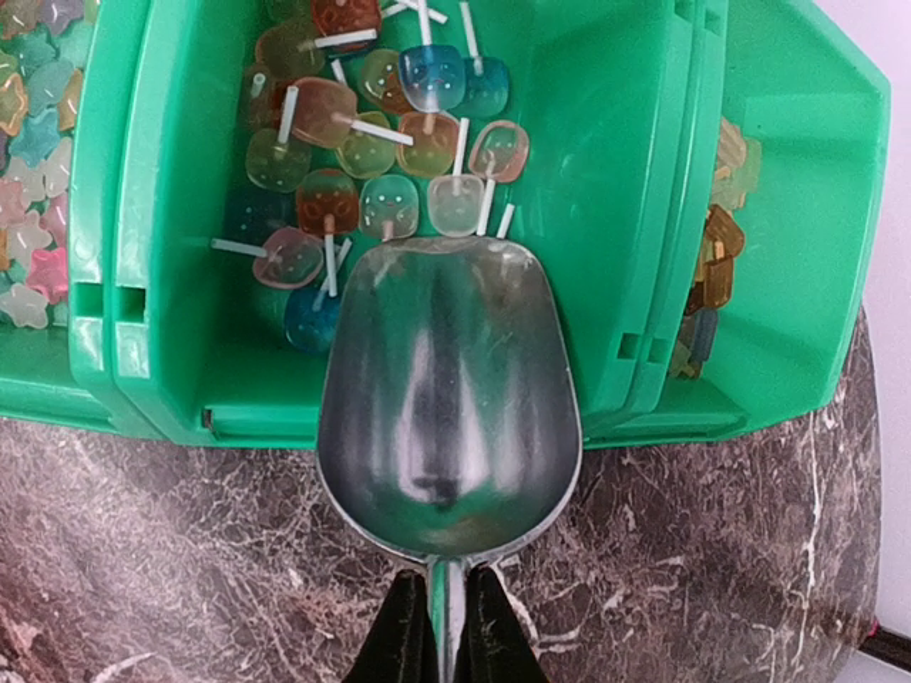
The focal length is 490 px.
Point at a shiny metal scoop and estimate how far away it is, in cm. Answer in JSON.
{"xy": [450, 433], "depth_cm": 9.7}
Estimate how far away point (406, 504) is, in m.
0.09
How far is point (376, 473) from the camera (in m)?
0.09
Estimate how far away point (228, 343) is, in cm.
15.2
